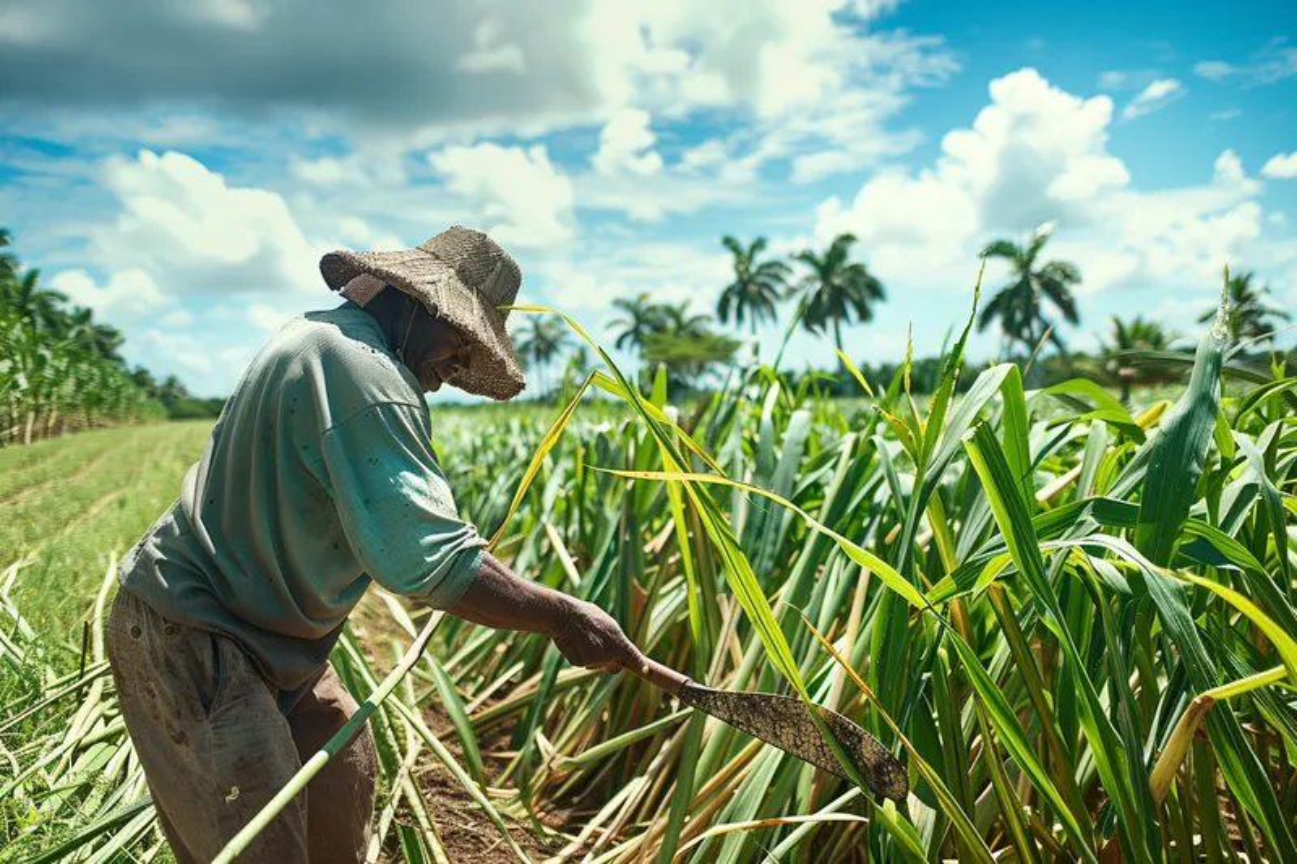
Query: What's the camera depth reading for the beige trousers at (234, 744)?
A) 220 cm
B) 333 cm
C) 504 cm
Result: A
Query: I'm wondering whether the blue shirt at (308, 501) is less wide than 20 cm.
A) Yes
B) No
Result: B
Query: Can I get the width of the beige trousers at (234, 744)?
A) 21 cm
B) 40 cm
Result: B
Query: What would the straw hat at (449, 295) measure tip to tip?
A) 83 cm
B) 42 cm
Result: B
